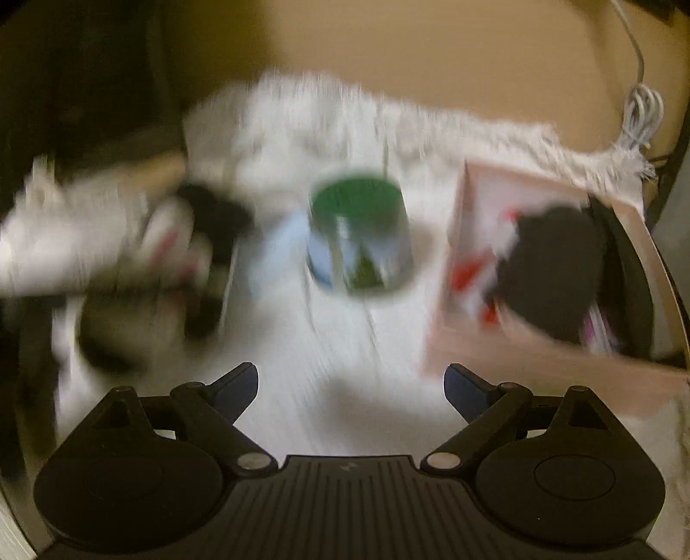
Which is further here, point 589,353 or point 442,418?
point 442,418

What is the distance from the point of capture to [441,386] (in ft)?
0.648

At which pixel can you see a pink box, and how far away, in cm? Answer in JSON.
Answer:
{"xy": [475, 336], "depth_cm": 16.6}

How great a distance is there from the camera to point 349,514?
42 millimetres

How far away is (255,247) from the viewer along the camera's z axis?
28.9 centimetres

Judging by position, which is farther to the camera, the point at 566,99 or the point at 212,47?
the point at 212,47

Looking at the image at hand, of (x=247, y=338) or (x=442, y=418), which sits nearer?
(x=442, y=418)

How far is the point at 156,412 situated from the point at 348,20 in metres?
0.391

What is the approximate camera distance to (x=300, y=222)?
0.307 metres

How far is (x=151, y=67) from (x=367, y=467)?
373 millimetres

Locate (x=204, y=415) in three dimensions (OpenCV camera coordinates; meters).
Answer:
(-0.038, 0.032, 0.072)

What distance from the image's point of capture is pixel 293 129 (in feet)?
1.023

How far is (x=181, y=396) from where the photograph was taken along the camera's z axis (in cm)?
8.0

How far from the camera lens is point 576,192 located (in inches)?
9.76

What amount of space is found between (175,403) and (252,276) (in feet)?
0.646

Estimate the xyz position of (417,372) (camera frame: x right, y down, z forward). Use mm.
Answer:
(44, 54, 205)

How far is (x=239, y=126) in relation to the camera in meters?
0.323

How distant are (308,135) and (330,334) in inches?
8.54

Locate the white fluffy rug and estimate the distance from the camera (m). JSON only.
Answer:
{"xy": [328, 129], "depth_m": 0.310}

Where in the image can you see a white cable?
[643, 108]
